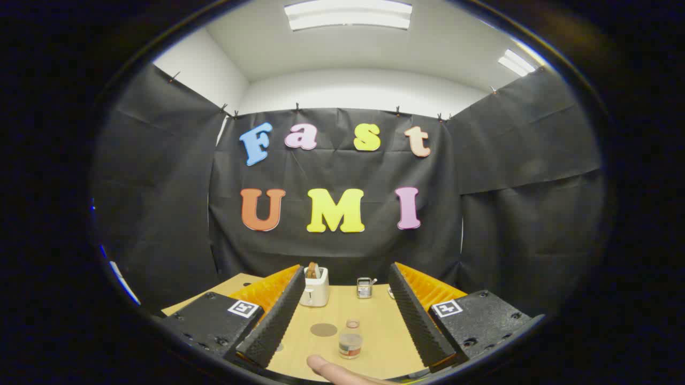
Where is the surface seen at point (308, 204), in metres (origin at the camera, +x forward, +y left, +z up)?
(1.070, 0.241, -0.039)

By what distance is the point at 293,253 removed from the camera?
100.0 centimetres

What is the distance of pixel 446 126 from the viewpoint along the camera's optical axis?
1.194m

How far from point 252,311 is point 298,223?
1017 mm

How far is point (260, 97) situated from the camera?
1352 mm

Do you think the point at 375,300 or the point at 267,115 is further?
the point at 267,115

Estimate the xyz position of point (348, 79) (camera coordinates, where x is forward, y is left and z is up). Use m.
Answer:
(1.384, -0.008, 1.385)

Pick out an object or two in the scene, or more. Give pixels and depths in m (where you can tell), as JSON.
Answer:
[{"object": "flat brown round coaster", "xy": [322, 329], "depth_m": 0.470}, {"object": "wooden table", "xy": [385, 331]}, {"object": "small clear container", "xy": [350, 344]}, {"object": "white toaster", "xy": [314, 289], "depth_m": 0.641}]

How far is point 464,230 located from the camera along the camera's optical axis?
3.384ft

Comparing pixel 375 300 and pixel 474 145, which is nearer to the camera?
pixel 375 300

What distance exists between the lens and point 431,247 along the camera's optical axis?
3.382ft

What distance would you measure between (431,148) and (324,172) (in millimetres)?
822

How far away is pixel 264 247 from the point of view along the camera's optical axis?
1.006m

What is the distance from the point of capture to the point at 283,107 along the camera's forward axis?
4.178 feet

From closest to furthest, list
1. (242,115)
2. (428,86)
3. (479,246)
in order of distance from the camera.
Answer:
1. (479,246)
2. (242,115)
3. (428,86)

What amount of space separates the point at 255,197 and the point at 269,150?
1.316ft

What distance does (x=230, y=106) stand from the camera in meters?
1.256

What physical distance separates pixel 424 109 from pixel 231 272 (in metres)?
2.219
